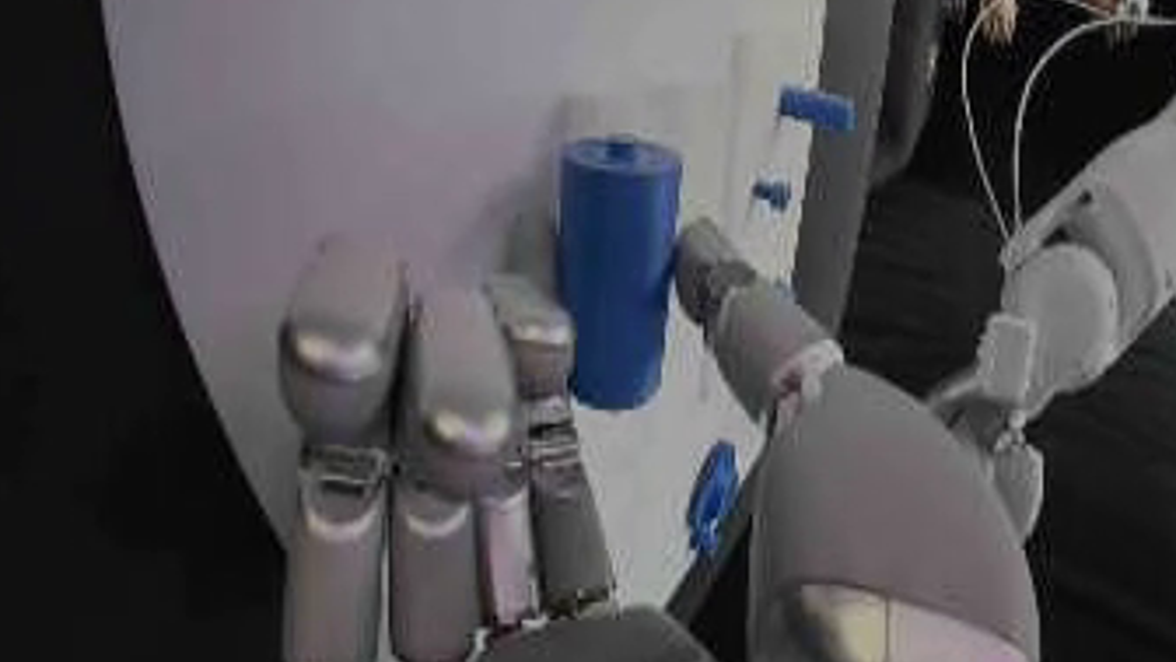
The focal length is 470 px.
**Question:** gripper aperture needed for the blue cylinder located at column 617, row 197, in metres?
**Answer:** ~0.033 metres

